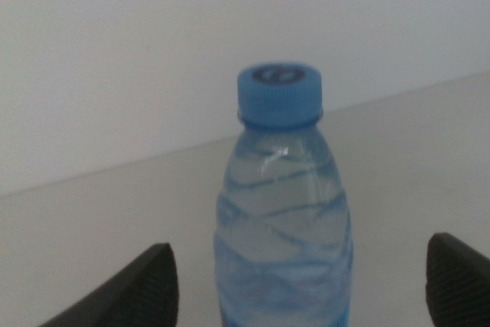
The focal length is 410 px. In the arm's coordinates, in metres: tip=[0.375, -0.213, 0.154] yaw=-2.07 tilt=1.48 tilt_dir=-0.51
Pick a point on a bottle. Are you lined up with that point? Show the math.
Bottle: pixel (267, 289)
Where the gripper would land, going straight down: below the picture
Error right in the picture ≈ -0.018 m
Error up in the picture ≈ 0.116 m
Picture right, in the arm's axes = (cos(yaw), sin(yaw)) = (cos(-2.07), sin(-2.07)) = (-0.479, -0.878)
Picture up, in the arm's axes = (-sin(yaw), cos(yaw)) = (0.878, -0.479)
Move = error right * picture right + error up * picture up = -0.018 * (-0.479, -0.878) + 0.116 * (0.878, -0.479) = (0.110, -0.040) m
New position = tip + move = (0.375, -0.213) + (0.110, -0.040) = (0.485, -0.253) m
Distance to move = sqrt(0.110^2 + (-0.040)^2) = 0.117 m
Lined up (within 0.02 m)? 0.117 >= 0.02, so no
